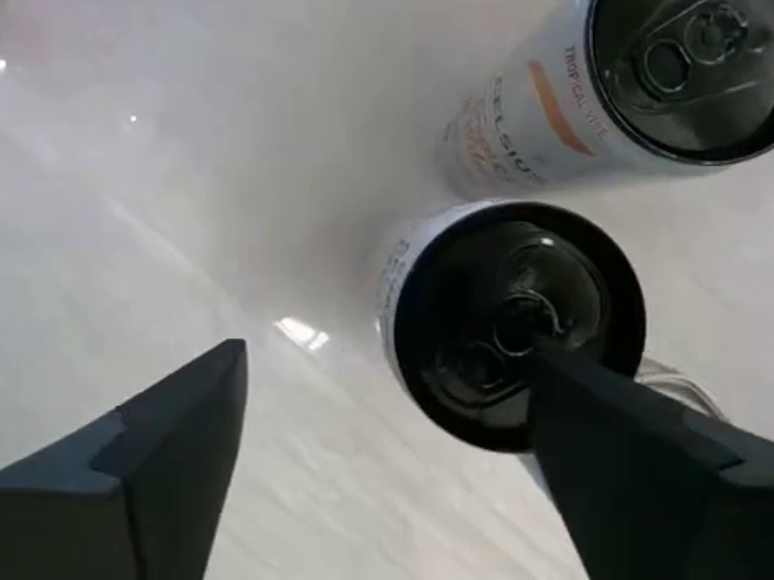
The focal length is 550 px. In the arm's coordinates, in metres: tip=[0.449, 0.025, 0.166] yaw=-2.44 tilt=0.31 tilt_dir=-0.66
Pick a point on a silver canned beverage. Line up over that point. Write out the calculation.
Silver canned beverage: at (670, 74)
Going straight down, the gripper lands at: (397, 364)
Gap right in the picture ≈ 0.059 m
Gap up in the picture ≈ 0.062 m
Picture right, in the arm's axes = (cos(yaw), sin(yaw)) = (cos(-2.44), sin(-2.44)) = (-0.764, -0.645)
Picture up, in the arm's axes = (-sin(yaw), cos(yaw)) = (0.645, -0.764)
Move = gap right × picture right + gap up × picture up = 0.059 × (-0.764, -0.645) + 0.062 × (0.645, -0.764) = (-0.005, -0.085) m
Goal = tip + move = (0.449, 0.025) + (-0.005, -0.085) = (0.444, -0.060) m
Distance to move = √((-0.005)² + (-0.085)²) = 0.085 m
Lined up already (within 0.02 m)? 0.085 ≥ 0.02, so no
